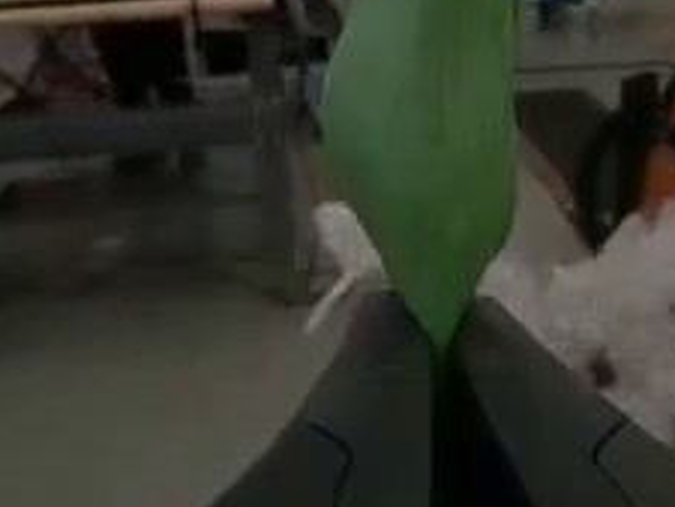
Question: Does point <235, 139> lie farther from the camera than point <640, 7>? Yes or no?
Answer: no

Question: Estimate the distance from the camera to point <79, 334>. Give it in feet.
Answer: 8.7 ft

Question: Which is nearer to us in this shot, point <229, 295> or point <190, 409>?
Answer: point <190, 409>

Question: Is it more than 3.5 ft from the camera to point <208, 406>? Yes or no?
Answer: yes

Question: Guess how far point <85, 343> is from the lens. Give it in feet.
Answer: 8.6 ft

